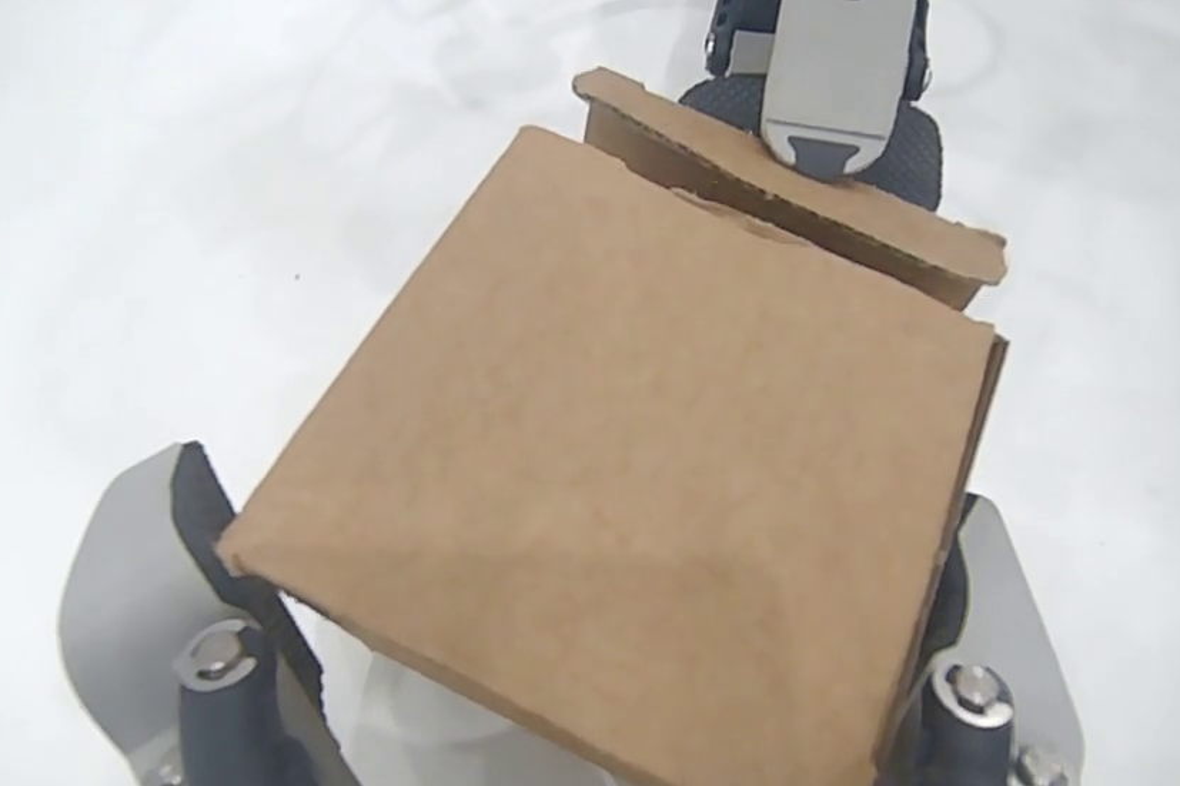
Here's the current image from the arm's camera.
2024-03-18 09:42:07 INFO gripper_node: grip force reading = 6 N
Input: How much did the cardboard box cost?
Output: Can't tell from the photo.
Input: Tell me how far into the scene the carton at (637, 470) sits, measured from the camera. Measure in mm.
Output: Approximately 90 mm
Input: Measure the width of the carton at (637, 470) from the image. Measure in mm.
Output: Approximately 85 mm
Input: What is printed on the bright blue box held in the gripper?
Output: The box is plain brown, not blue.
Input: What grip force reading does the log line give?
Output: The log line gives a grip force reading of 6 N.
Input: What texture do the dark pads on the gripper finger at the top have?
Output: A fine, bumpy, textured surface
